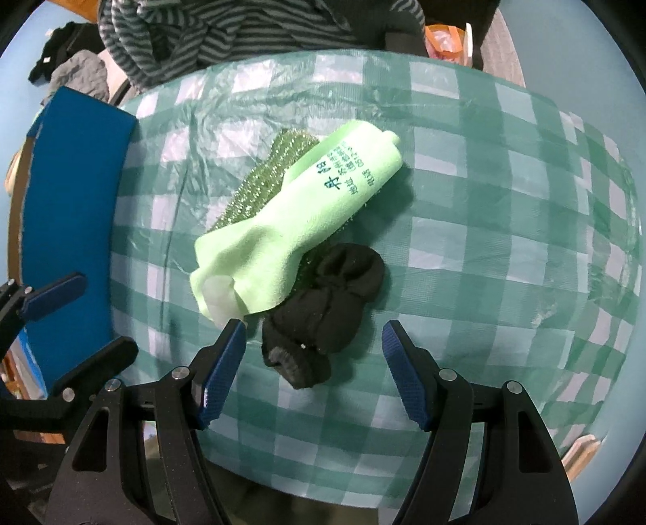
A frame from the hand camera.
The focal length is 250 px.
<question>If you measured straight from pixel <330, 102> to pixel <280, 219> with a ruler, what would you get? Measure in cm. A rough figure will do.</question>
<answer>About 10 centimetres.</answer>
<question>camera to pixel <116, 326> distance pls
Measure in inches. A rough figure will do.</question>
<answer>About 8 inches.</answer>
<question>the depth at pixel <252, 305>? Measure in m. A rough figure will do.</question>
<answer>About 0.14 metres.</answer>
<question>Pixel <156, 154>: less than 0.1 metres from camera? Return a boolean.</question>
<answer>False</answer>
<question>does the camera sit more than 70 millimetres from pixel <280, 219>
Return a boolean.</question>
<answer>True</answer>
